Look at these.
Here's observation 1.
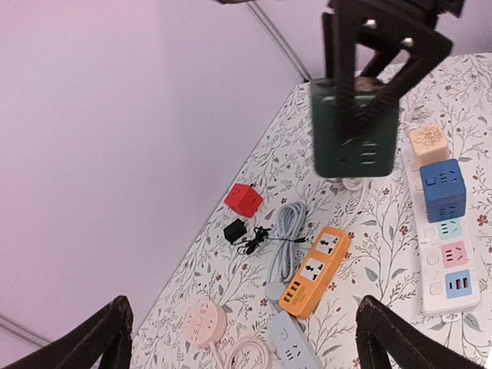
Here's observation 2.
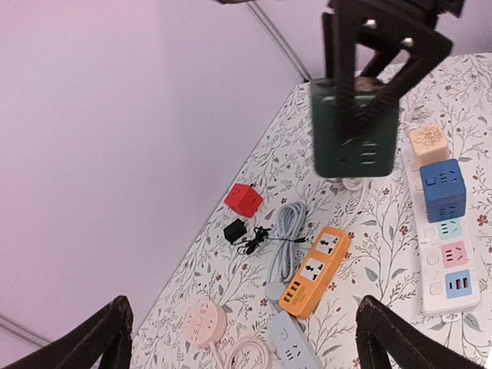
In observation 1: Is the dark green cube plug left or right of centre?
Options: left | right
right
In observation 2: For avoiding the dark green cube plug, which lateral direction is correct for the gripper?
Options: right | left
left
